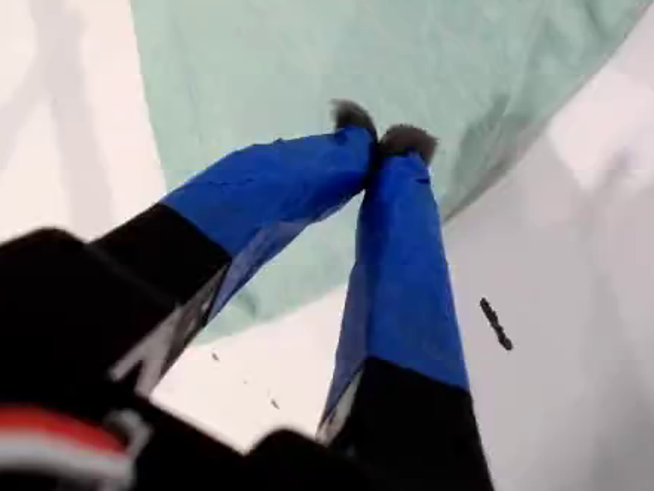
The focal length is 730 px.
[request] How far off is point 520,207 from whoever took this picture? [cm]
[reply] About 27.1 centimetres.
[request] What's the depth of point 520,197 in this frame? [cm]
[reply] About 27.1 centimetres.
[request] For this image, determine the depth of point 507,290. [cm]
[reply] About 27.0 centimetres.
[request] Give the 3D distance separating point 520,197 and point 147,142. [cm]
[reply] About 24.8 centimetres.
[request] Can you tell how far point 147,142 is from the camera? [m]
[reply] About 0.437 metres.
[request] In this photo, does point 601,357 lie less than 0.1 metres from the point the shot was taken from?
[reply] Nope.
